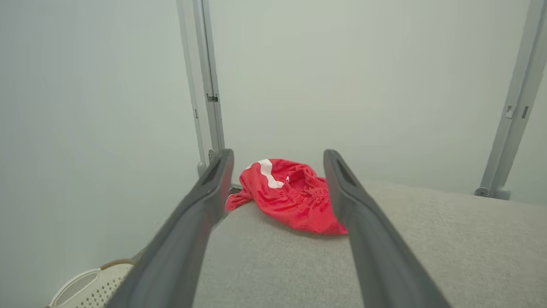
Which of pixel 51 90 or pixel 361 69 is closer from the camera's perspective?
pixel 51 90

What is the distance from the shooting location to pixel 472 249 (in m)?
0.304

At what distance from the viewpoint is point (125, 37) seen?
0.540 metres

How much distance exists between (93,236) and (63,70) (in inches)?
15.13

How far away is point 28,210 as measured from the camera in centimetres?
41.1

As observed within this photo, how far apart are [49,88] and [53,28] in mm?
116

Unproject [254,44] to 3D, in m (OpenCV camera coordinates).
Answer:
(-0.066, -0.391, 0.777)

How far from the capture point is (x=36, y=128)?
1.330ft

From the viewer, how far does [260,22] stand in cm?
74.2

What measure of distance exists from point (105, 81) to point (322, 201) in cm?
56.0

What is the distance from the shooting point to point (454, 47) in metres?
0.595

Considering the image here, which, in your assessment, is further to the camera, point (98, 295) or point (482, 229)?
point (98, 295)

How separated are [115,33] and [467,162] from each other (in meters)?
1.058

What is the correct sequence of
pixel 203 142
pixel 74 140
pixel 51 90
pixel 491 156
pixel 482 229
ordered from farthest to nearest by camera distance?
1. pixel 203 142
2. pixel 491 156
3. pixel 74 140
4. pixel 51 90
5. pixel 482 229

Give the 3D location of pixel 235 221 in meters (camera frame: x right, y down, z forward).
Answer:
(-0.070, 0.124, 0.414)

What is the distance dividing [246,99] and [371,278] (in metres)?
0.856

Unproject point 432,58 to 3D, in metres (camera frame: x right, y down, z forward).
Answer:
(0.458, -0.274, 0.624)

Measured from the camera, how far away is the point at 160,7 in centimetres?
62.3

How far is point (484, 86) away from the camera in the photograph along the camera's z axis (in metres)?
0.603

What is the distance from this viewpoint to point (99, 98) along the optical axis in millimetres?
508

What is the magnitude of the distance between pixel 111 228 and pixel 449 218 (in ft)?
2.450

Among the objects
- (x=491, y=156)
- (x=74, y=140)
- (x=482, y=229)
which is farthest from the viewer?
(x=491, y=156)
